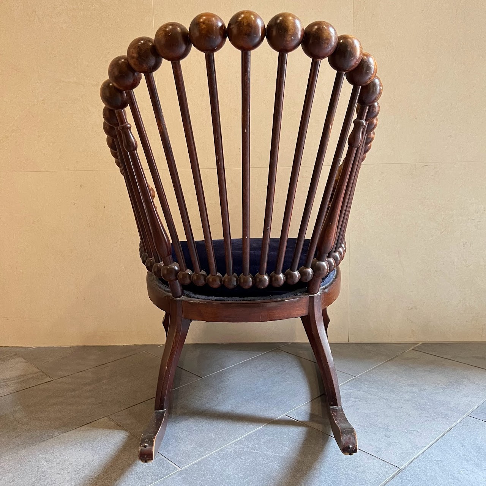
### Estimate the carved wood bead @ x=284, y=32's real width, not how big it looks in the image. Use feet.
0.2 feet.

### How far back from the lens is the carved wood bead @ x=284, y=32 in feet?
4.5 feet.

